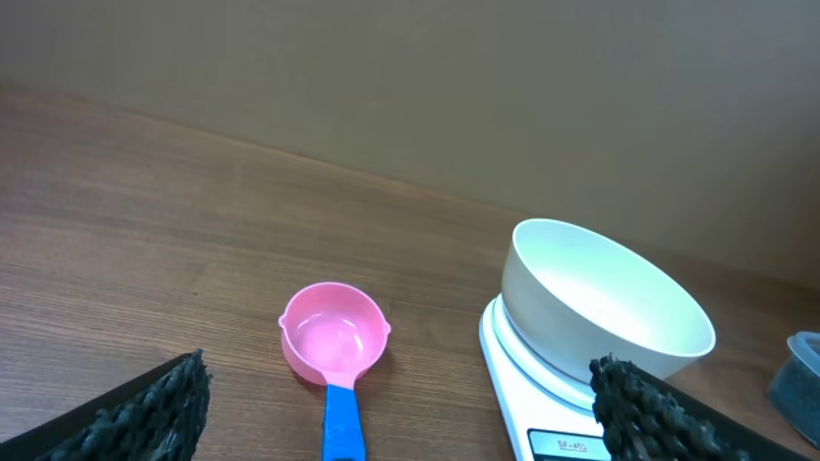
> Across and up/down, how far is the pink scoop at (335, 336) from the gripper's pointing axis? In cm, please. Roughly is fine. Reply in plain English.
The gripper should go 6 cm to the left and 14 cm down.
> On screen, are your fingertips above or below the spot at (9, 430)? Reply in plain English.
The fingertips appear above the spot at (9, 430) in the photo.
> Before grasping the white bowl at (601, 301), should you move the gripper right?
Yes
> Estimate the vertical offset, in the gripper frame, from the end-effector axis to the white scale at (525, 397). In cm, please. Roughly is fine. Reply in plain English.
About 17 cm down.
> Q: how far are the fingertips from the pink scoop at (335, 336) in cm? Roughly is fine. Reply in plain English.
I estimate 24 cm.
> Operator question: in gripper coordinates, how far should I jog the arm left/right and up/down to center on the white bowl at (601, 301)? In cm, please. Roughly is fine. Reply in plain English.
To line the gripper up with the white bowl at (601, 301) in its own frame, it should move 19 cm to the right and 17 cm down.
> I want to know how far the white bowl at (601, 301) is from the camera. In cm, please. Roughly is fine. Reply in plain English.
Roughly 40 cm from the viewpoint.
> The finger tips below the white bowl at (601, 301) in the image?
Yes.
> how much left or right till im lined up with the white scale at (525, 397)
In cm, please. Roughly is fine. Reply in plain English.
Probably 8 cm to the right.
